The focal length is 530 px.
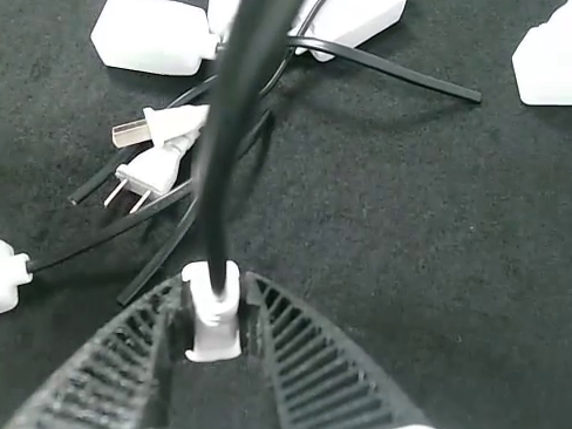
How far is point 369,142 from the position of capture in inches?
9.04

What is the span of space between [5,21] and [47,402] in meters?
0.236

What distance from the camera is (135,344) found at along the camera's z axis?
0.322 feet

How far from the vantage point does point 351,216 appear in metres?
0.217

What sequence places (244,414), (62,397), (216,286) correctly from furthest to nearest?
(244,414) > (216,286) > (62,397)

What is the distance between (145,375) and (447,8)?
0.757ft

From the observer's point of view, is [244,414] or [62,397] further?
[244,414]

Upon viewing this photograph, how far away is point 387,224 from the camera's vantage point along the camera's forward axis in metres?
0.215

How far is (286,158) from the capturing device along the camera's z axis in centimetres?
22.6

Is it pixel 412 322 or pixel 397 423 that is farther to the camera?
pixel 412 322

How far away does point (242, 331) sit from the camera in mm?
125

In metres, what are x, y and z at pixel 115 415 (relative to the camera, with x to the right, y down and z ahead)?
(-0.027, 0.032, 0.083)

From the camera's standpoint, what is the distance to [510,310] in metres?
0.203

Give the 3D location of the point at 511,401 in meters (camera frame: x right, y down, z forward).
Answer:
(0.078, 0.065, 0.191)

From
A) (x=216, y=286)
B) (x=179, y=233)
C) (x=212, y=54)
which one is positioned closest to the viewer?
(x=216, y=286)

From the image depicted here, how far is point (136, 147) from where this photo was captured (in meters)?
0.225

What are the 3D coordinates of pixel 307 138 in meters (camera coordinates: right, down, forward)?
(0.009, -0.033, 0.230)

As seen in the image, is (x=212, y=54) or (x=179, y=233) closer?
(x=179, y=233)

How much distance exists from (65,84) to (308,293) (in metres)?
0.148

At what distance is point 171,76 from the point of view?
243 millimetres

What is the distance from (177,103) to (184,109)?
18 mm

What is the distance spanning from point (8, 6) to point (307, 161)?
0.173 metres

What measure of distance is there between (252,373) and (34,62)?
0.177 metres
